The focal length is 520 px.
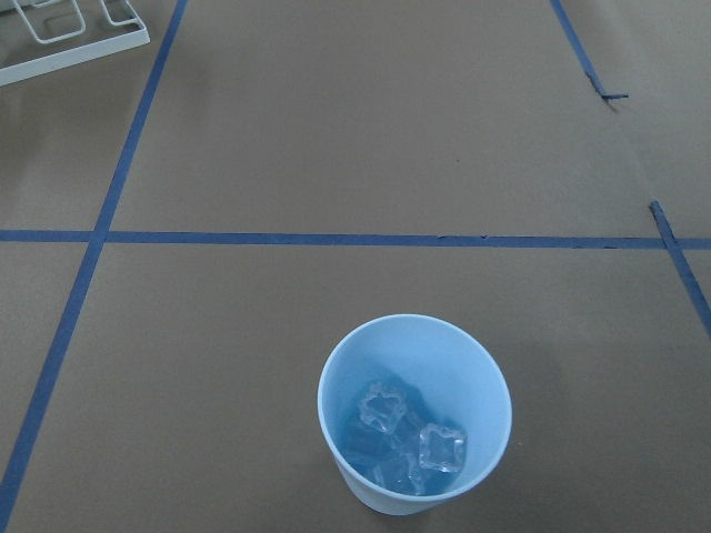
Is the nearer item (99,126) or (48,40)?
(99,126)

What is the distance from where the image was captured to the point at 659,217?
382 mm

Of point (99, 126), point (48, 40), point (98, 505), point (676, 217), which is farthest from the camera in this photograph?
point (48, 40)

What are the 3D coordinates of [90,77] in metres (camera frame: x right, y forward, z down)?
(-0.234, 0.454, -0.170)

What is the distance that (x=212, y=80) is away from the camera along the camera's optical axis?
458mm

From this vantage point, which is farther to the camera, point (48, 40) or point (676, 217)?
point (48, 40)

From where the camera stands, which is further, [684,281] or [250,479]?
[684,281]

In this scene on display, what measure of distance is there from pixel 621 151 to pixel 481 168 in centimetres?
12.2

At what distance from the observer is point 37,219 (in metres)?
0.359

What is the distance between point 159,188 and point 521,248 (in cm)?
26.4

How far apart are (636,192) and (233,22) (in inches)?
15.81

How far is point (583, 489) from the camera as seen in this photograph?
26.7cm

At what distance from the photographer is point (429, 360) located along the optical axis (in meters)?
0.243

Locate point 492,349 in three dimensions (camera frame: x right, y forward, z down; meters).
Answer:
(0.083, 0.313, 0.048)

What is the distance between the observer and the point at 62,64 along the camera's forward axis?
18.06 inches

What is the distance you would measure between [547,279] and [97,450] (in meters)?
0.287

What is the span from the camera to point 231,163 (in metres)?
0.397

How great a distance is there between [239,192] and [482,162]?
7.48 inches

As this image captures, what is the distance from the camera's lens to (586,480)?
10.60 inches

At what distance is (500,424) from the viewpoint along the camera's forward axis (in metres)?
0.209

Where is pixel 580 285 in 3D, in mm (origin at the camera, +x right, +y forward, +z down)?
(149, 343, 11)

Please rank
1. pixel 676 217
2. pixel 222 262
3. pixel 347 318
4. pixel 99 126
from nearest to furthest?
1. pixel 347 318
2. pixel 222 262
3. pixel 676 217
4. pixel 99 126

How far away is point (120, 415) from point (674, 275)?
1.178 feet
